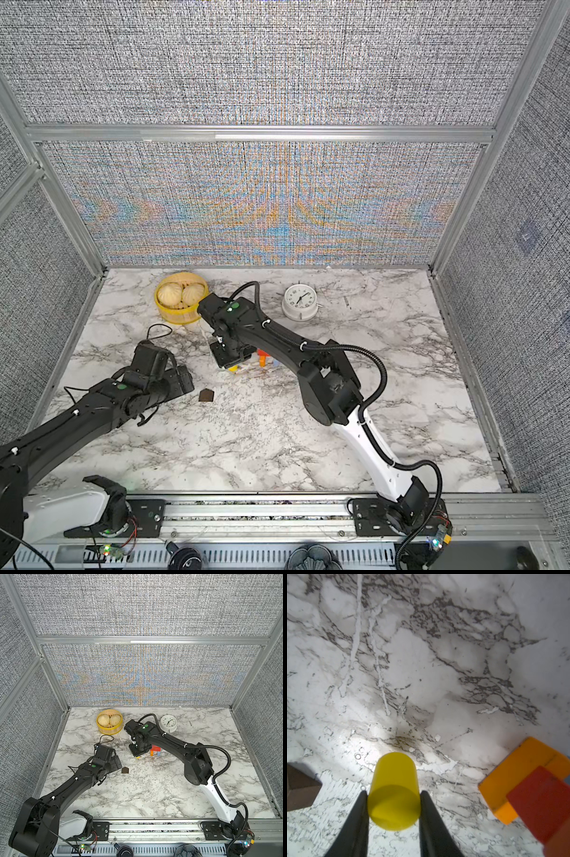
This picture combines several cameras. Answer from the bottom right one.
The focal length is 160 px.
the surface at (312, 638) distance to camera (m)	0.102
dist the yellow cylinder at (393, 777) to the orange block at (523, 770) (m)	0.093
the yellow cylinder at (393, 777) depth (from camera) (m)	0.086
